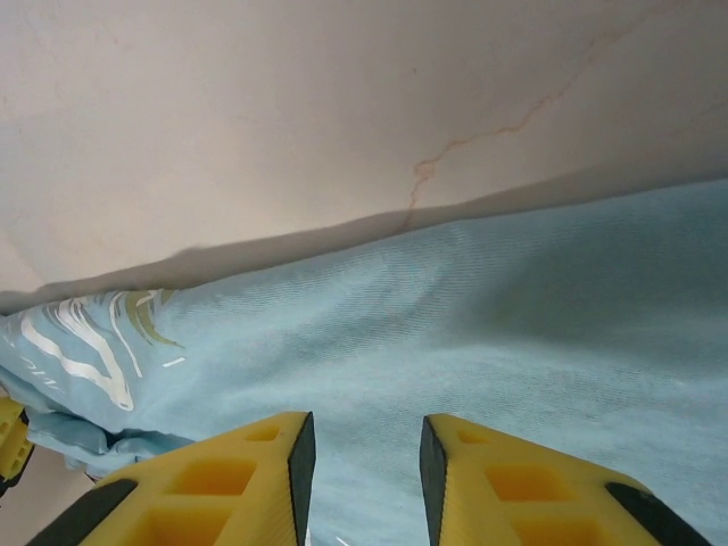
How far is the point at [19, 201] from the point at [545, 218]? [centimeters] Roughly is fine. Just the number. 23
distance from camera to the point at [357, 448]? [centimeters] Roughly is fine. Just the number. 17
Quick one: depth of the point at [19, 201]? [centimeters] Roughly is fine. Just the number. 21
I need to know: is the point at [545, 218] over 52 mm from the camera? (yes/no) Yes
